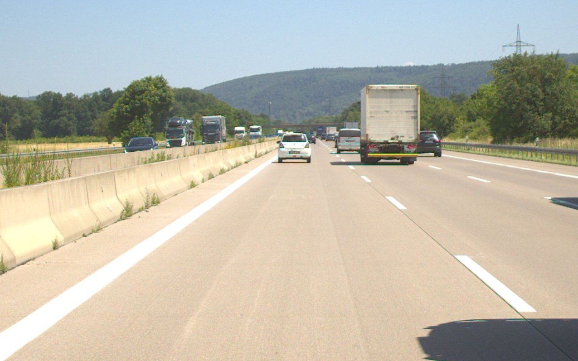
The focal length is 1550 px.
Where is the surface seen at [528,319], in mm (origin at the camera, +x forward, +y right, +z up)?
(12658, 1957, -1125)

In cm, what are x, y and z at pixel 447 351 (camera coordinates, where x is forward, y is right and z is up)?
(1072, 109, -117)

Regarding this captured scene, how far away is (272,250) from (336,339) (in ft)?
27.3

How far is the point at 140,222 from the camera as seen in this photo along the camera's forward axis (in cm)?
2545

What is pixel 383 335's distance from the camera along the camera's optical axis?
37.9 feet

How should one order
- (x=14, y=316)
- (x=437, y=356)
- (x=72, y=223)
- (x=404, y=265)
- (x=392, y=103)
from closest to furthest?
(x=437, y=356) < (x=14, y=316) < (x=404, y=265) < (x=72, y=223) < (x=392, y=103)

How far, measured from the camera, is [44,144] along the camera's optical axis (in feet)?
90.5

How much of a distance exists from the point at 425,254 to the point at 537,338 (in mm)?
7704

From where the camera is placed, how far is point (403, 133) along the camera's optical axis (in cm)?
7270

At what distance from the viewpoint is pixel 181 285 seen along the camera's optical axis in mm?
15213

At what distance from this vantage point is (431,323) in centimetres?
1232

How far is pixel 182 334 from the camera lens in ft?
38.2

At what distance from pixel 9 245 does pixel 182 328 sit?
544 centimetres

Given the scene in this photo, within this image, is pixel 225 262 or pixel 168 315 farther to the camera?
pixel 225 262

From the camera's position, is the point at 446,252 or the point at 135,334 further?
the point at 446,252

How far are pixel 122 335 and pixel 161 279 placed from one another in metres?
4.31

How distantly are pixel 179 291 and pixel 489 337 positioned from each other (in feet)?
13.5

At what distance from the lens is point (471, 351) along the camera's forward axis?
35.2 feet

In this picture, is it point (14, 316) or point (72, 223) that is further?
point (72, 223)

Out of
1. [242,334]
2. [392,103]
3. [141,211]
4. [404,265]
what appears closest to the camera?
[242,334]

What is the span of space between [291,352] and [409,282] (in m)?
4.99

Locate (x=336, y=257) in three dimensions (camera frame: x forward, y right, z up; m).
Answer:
(18.69, 0.57, -0.92)

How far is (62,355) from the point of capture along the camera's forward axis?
10555 millimetres
